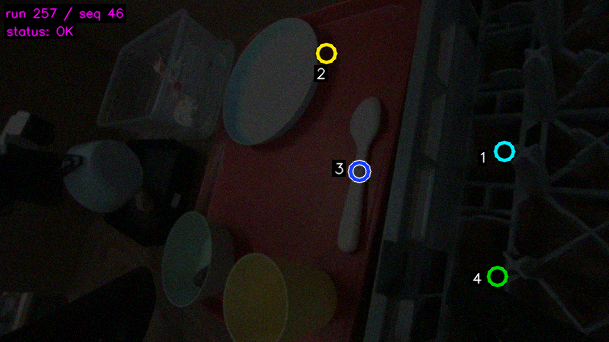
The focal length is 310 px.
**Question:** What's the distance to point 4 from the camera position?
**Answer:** 21.2 cm

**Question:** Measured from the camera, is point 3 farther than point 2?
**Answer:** no

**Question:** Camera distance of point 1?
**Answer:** 22.7 cm

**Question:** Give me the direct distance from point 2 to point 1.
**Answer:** 23.6 cm

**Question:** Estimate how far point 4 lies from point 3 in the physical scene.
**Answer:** 13.9 cm

